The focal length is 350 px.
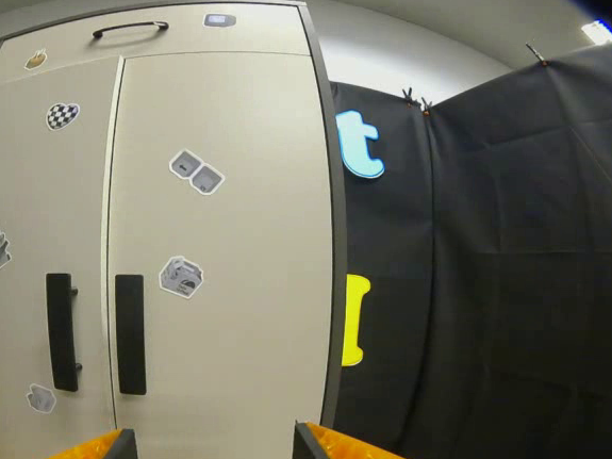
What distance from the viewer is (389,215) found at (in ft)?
3.83

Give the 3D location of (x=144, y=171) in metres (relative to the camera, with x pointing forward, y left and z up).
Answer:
(0.346, 0.175, 0.078)

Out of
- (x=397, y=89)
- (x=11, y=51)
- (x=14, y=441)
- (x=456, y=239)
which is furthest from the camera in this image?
(x=397, y=89)

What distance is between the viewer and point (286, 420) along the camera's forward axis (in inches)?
13.44

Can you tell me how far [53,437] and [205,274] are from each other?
34.4cm

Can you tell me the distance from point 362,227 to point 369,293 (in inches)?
9.46

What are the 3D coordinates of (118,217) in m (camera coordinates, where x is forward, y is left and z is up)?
(0.333, 0.202, 0.020)

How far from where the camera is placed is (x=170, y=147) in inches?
14.07

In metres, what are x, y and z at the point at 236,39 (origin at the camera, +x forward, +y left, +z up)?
(0.430, 0.074, 0.321)

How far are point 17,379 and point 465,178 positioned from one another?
1.34 metres

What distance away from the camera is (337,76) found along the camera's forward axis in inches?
49.26

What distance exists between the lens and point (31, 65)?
352mm

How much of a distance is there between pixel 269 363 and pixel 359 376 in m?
0.82

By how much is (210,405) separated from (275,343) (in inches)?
4.37

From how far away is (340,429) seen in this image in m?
0.99

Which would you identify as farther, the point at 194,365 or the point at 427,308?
the point at 427,308

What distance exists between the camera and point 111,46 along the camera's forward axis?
38.6 cm

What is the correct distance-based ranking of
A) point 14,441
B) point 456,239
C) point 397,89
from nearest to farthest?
point 14,441 < point 456,239 < point 397,89

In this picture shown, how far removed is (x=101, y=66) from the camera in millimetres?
373

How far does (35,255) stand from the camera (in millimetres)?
317

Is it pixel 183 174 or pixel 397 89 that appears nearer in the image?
pixel 183 174

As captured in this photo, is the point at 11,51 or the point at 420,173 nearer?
the point at 11,51

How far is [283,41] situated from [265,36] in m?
0.03
